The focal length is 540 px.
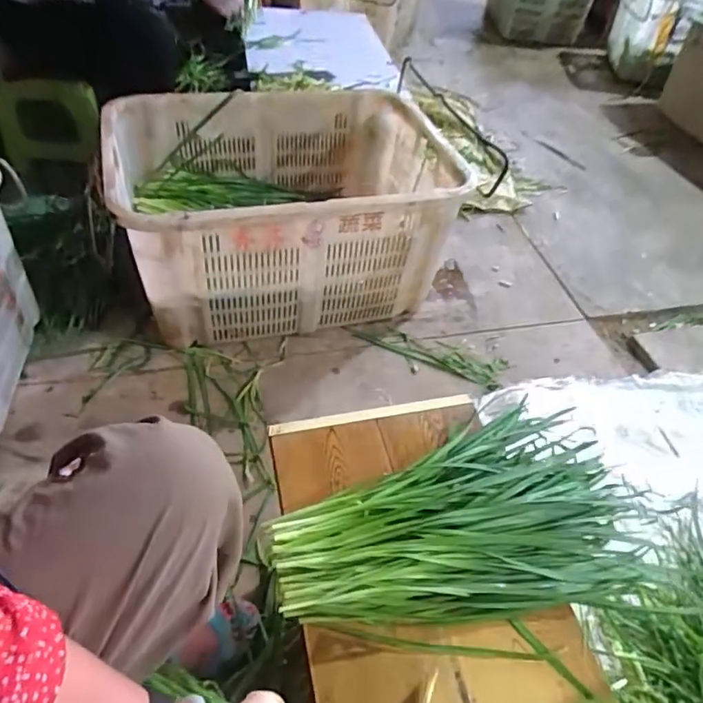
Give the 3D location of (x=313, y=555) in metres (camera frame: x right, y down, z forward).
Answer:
(-0.041, 0.220, 0.578)

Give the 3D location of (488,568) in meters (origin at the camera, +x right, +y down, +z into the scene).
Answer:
(0.154, 0.244, 0.601)

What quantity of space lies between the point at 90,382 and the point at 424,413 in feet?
2.281

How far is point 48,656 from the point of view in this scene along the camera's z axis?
340 mm

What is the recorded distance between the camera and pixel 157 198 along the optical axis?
1.188m

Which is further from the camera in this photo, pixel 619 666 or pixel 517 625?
pixel 619 666

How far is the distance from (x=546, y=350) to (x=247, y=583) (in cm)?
84.7

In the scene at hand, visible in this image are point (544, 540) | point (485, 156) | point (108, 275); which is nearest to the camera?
point (544, 540)

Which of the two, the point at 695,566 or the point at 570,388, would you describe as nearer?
the point at 695,566

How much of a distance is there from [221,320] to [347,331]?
30.2 cm

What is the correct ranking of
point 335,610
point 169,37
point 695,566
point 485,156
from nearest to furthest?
point 335,610 → point 695,566 → point 169,37 → point 485,156

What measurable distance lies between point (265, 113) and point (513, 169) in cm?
101.1

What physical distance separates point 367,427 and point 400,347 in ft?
1.646

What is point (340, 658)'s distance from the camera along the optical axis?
55.9 centimetres

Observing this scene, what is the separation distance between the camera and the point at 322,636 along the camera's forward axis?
57.1 cm

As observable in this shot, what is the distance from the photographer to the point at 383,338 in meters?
1.245

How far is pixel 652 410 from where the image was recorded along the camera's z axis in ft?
3.809

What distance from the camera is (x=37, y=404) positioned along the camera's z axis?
1.034 metres

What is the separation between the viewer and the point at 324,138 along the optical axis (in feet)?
4.525

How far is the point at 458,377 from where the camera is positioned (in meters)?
1.187

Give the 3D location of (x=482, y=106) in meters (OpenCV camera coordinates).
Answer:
(0.594, -1.109, 2.426)

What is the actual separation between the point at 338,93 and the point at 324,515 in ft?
3.457

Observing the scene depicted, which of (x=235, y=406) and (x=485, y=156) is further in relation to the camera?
(x=485, y=156)
